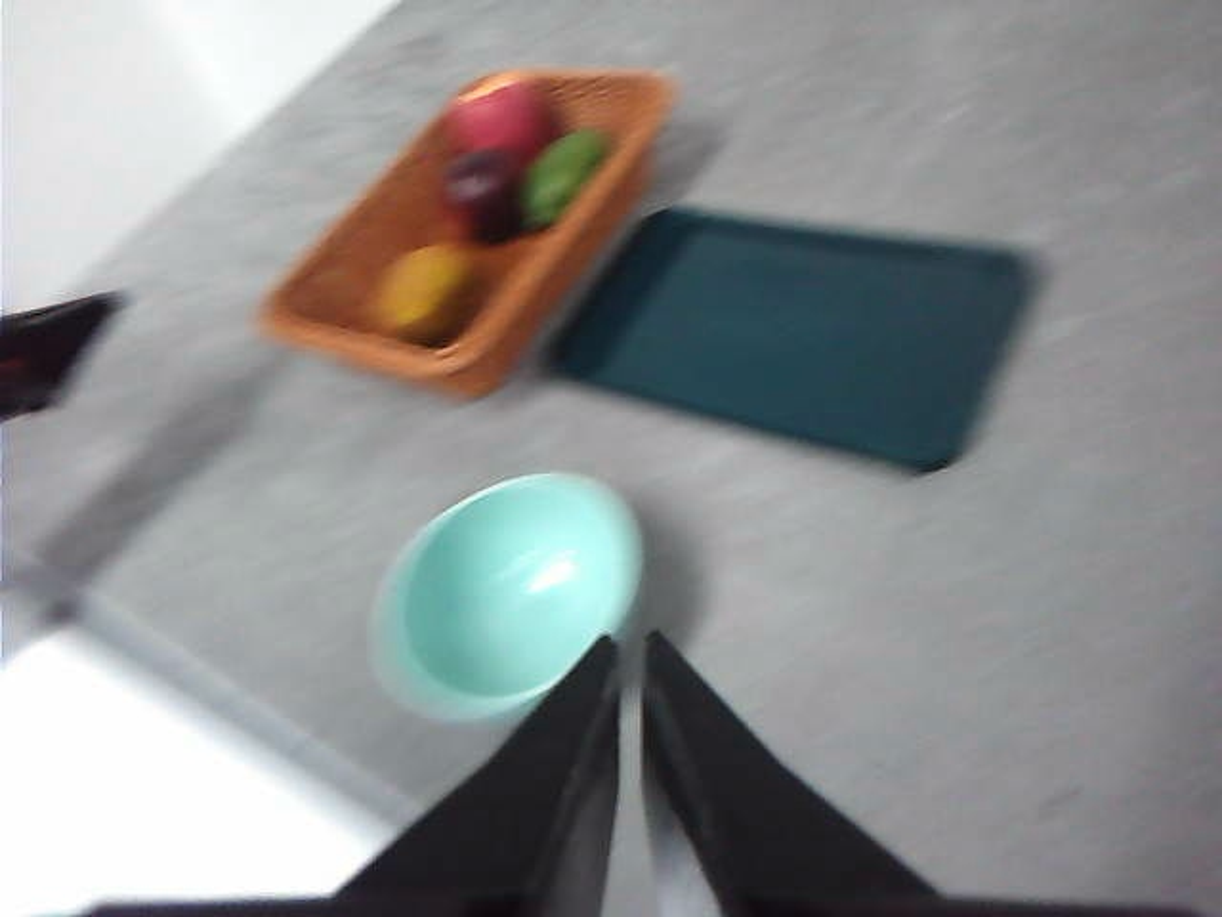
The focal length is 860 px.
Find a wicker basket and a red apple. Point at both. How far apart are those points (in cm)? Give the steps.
Wicker basket: at (316, 310), depth ≈ 60.6 cm
Red apple: at (503, 113), depth ≈ 63.3 cm
Difference across the image ≈ 19.6 cm
Depth difference = 63.3 - 60.6 = 2.7 cm
Distance = sqrt(difference across the image^2 + depth difference^2) = sqrt(19.6^2 + 2.7^2) = 19.8 cm
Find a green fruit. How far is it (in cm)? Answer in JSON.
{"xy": [569, 161], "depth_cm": 59.3}
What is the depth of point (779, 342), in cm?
51.9
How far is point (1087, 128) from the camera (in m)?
0.57
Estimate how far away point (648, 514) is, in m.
0.47
